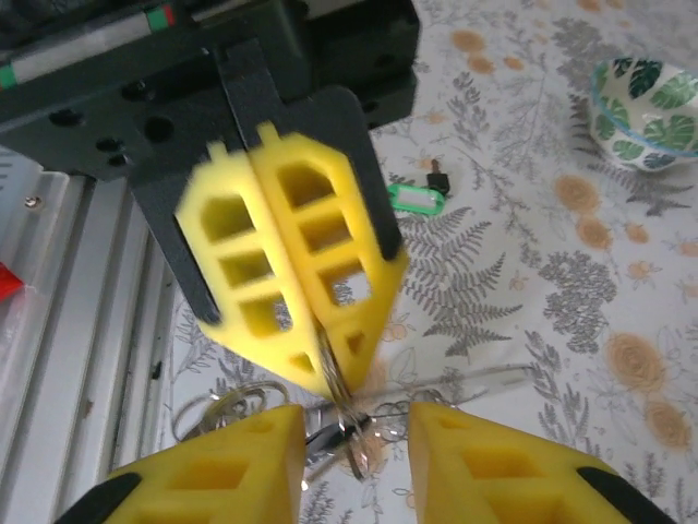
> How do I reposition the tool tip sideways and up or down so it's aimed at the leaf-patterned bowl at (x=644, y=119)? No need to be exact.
right: 280 millimetres, up: 25 millimetres
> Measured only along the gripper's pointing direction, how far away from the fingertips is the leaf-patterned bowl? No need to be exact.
349 millimetres
